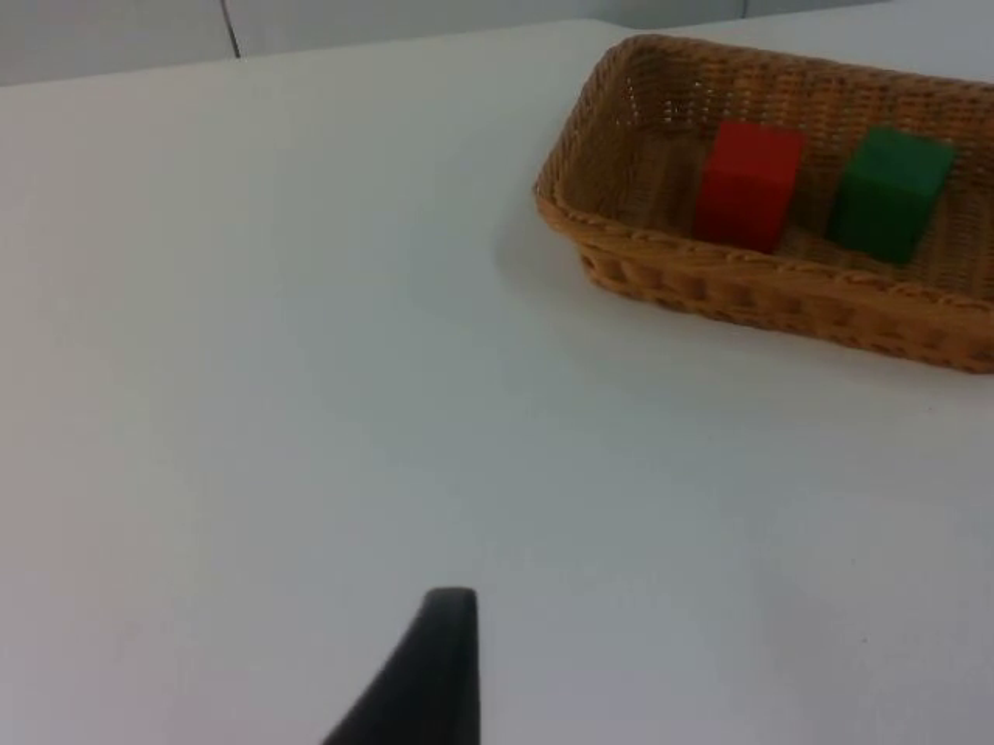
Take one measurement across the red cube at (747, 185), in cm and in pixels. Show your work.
Real size ≈ 4.9 cm
Opposite edges: (703, 175), (792, 195)
Apparent size = √((792 − 703)² + (195 − 175)²) = 91 px
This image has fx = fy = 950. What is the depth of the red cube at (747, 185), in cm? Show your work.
Distance from the camera = focal length × real size ÷ apparent size = 950 × 4.9 ÷ 91 = 51.2 cm
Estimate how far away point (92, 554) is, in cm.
45.0
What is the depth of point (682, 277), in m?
0.502
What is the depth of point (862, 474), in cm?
46.5
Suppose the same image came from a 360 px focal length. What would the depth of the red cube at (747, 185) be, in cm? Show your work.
Distance from the camera = focal length × real size ÷ apparent size = 360 × 4.9 ÷ 91 = 19.4 cm
